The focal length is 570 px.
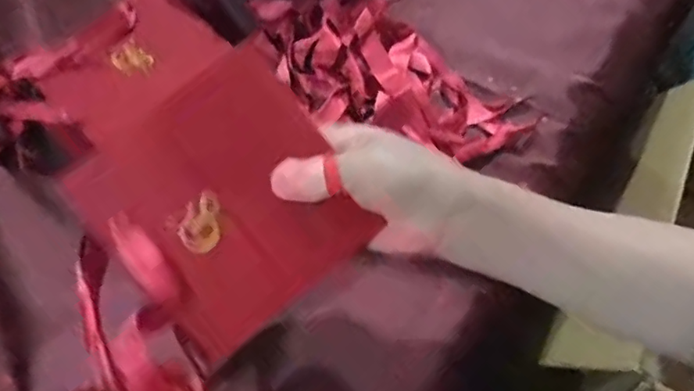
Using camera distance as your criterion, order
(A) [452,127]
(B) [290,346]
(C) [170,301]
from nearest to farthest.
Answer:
(C) [170,301], (B) [290,346], (A) [452,127]

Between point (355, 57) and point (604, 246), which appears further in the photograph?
point (355, 57)

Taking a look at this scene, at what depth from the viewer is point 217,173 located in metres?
0.339

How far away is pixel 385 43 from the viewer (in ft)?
1.725

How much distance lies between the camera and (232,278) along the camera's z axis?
0.345 m

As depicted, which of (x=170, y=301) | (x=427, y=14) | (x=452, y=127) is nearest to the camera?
(x=170, y=301)

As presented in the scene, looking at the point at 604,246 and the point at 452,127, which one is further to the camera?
the point at 452,127

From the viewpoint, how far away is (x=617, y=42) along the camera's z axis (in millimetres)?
573

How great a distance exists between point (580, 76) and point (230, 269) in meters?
0.384

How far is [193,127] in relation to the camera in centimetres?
33.2

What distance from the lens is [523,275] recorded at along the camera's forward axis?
1.190 feet

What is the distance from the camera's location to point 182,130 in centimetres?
33.1

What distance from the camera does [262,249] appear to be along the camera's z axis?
13.70 inches

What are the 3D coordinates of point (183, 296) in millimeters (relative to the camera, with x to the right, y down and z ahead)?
(-95, 59, 336)

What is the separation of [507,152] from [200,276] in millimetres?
272

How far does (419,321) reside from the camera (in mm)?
403

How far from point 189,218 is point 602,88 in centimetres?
39.9

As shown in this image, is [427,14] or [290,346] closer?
[290,346]

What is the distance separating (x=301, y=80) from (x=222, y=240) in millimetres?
214

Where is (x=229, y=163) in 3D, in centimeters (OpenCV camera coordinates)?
(-6.9, -1.9, 33.9)

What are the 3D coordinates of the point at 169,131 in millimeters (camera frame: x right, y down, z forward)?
(-101, -36, 330)

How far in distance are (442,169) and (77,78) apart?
32.8 cm

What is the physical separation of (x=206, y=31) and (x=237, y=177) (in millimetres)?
216
